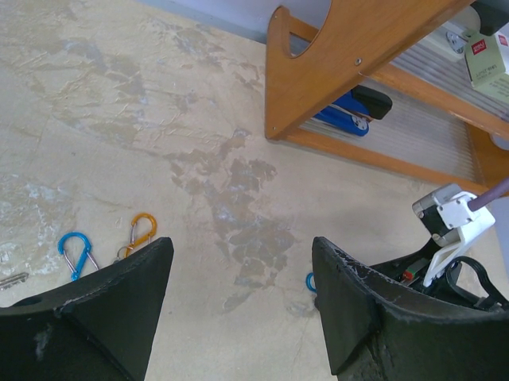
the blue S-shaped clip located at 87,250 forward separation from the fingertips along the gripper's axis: 5.7 cm.
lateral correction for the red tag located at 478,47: Right 25.3 cm.
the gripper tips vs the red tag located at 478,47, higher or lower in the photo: Lower.
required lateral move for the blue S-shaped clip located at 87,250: Left.
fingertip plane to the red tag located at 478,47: 26.4 cm.
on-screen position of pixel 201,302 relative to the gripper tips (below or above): Below.
